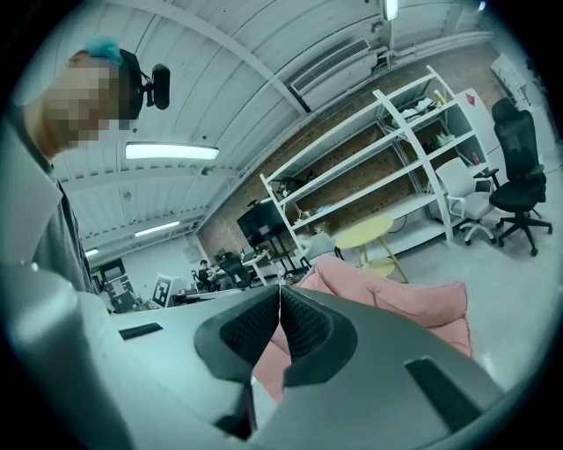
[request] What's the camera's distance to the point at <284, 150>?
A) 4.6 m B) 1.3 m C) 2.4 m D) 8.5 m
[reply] C
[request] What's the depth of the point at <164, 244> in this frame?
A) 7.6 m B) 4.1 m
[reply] B
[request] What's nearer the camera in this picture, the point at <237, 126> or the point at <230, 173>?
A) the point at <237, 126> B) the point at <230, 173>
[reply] A
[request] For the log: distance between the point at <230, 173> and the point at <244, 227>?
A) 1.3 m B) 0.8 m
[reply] A
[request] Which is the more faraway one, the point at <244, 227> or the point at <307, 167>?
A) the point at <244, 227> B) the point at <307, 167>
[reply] A
